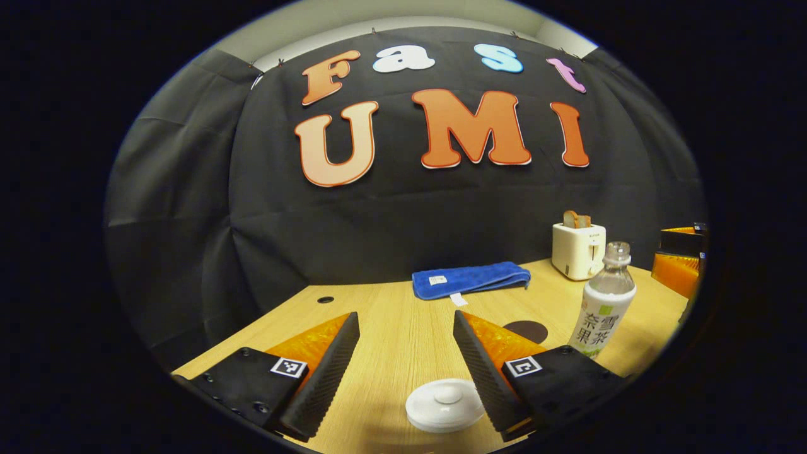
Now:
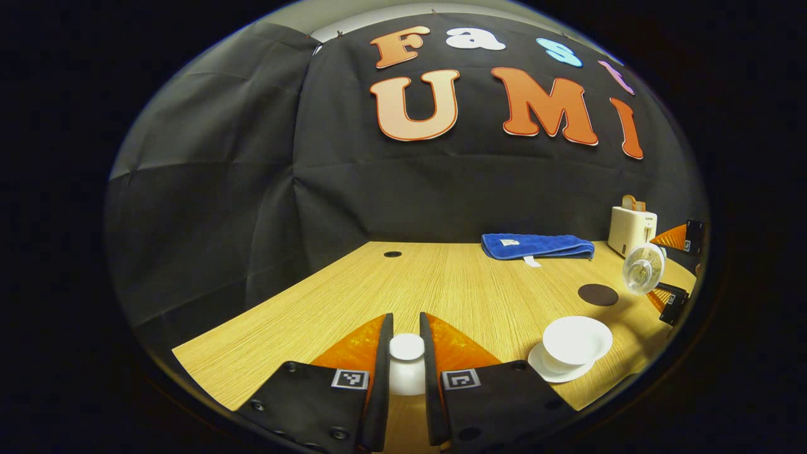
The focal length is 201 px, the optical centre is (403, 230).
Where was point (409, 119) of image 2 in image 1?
[329, 163]
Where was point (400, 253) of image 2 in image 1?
[332, 299]
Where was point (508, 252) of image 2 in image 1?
[434, 291]
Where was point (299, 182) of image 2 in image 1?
[237, 232]
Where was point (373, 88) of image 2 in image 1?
[297, 129]
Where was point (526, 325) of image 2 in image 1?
[427, 373]
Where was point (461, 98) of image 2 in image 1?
[379, 133]
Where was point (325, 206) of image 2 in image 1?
[262, 253]
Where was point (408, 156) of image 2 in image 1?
[331, 202]
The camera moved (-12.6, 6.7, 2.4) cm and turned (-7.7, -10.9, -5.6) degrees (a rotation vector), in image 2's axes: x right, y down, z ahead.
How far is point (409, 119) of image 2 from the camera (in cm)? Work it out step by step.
Same point in image 1: (329, 163)
Lens distortion: too large to triangulate
Depth by eye ≈ 59.0 cm
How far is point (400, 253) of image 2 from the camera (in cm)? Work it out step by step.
Same point in image 1: (332, 299)
Lens distortion: too large to triangulate
Depth by eye ≈ 65.2 cm
